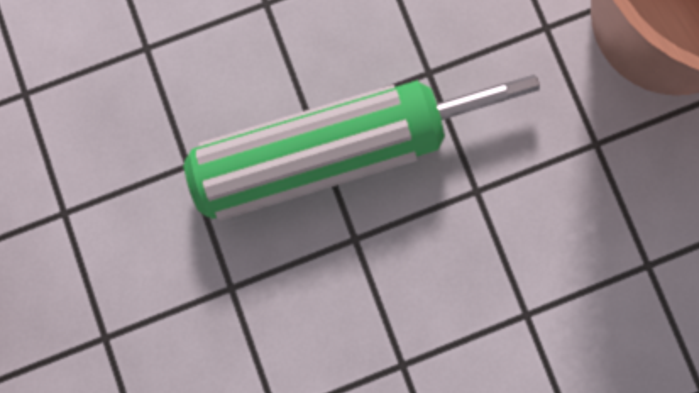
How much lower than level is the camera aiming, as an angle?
83°
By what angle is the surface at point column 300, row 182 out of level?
52°
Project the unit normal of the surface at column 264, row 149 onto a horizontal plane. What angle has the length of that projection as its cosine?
83°
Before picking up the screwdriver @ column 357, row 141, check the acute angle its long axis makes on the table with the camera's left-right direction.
17°
